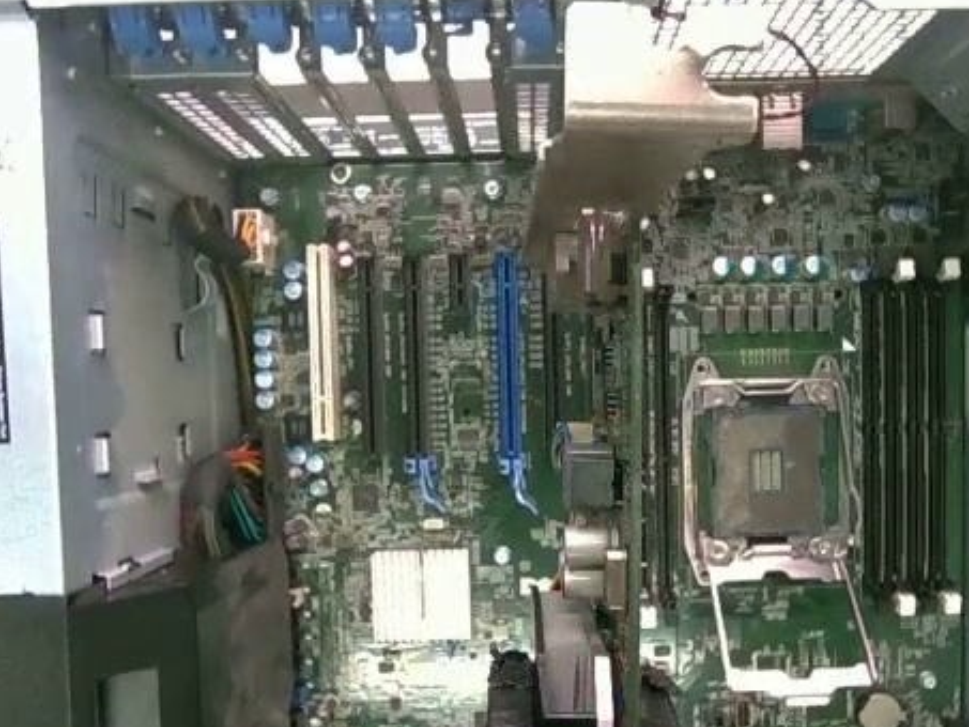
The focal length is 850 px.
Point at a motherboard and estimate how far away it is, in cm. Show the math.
Pixel: (424, 599)
Opposite edges: (289, 448), (960, 438)
Size in the image = √((960 − 289)² + (448 − 438)²) = 671 px
True size ≈ 30.4 cm
Depth = focal length × true size / size in the image = 850 × 30.4 / 671 = 38.5 cm
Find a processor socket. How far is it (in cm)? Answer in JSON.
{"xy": [775, 473], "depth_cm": 38.1}
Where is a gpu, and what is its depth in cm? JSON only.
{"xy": [580, 612], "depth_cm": 15.5}
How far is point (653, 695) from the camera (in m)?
0.14
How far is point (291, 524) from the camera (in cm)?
38.1
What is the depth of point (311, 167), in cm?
37.8
